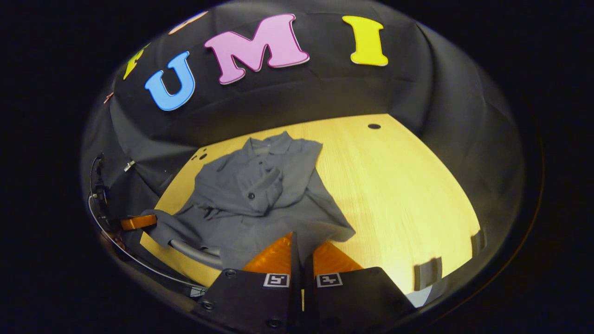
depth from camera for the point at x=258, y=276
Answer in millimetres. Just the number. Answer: 62
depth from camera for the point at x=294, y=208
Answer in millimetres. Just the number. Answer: 320
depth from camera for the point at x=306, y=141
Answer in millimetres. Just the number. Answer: 514
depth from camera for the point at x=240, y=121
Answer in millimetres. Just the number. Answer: 642
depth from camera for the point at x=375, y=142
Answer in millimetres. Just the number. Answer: 450
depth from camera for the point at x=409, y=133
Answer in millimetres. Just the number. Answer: 441
